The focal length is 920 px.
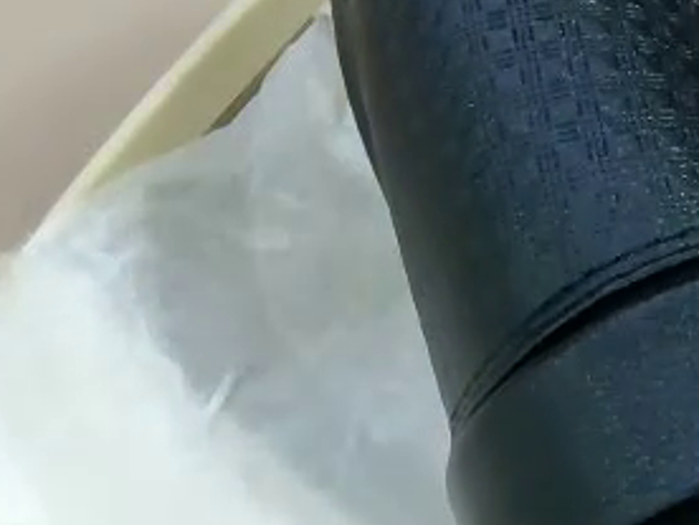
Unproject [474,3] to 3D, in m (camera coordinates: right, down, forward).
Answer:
(0.014, -0.031, 0.107)

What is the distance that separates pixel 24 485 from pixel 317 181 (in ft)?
0.46

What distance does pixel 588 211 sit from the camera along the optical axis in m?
0.10

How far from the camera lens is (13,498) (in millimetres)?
287

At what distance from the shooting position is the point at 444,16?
4.32 inches

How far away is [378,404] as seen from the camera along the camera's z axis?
0.735 feet

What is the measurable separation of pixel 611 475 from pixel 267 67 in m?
0.17

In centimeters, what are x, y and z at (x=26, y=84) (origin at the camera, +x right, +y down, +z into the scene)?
(-11.9, -6.8, 32.5)

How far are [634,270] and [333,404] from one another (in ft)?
0.45

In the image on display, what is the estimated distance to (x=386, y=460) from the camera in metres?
0.22

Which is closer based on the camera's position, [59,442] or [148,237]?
[148,237]

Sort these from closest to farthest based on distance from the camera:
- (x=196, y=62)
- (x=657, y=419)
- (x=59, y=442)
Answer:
(x=657, y=419) → (x=196, y=62) → (x=59, y=442)

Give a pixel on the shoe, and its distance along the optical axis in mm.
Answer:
(631, 242), 94 mm

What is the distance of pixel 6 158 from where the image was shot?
1.079 feet

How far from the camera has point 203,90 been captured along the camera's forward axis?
0.21 meters

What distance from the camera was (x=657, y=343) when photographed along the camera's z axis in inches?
3.51

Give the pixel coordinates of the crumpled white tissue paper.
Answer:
[148, 473]

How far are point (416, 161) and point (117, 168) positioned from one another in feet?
0.38

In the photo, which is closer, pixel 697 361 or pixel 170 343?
pixel 697 361
